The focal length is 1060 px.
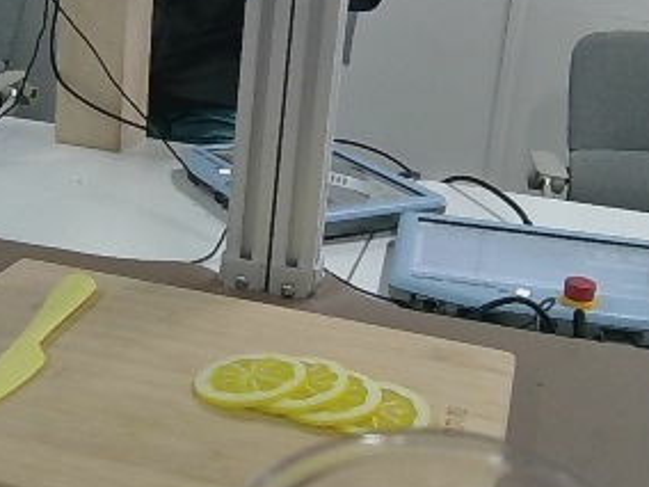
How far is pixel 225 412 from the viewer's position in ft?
1.795

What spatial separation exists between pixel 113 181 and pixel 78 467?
816 mm

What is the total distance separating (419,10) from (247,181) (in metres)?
1.938

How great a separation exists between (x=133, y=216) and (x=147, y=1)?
1.254 ft

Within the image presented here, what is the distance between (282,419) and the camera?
1.786 feet

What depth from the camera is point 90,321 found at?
2.059ft

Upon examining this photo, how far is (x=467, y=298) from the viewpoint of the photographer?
0.971m

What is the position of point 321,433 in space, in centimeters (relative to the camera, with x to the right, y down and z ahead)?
(-0.2, 9.4, 53.6)

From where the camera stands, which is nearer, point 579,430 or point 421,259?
point 579,430

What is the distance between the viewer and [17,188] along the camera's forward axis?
47.97 inches

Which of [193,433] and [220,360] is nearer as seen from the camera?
[193,433]

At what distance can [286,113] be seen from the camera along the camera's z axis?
0.677 meters

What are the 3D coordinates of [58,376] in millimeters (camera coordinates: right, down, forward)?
(-141, 70, 565)

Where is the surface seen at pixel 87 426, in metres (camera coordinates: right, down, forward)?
(-0.115, 0.088, 0.520)

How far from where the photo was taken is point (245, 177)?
697mm

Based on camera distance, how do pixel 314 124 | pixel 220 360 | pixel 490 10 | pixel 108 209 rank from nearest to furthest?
pixel 220 360 < pixel 314 124 < pixel 108 209 < pixel 490 10

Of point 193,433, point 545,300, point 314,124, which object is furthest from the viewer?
point 545,300

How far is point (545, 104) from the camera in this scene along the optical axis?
256.0 centimetres

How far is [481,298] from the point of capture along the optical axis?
0.970 m

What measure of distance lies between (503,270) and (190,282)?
1.369ft

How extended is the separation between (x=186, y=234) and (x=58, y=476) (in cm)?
65.7

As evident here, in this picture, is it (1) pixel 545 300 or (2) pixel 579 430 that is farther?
(1) pixel 545 300

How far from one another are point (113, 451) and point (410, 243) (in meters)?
0.615
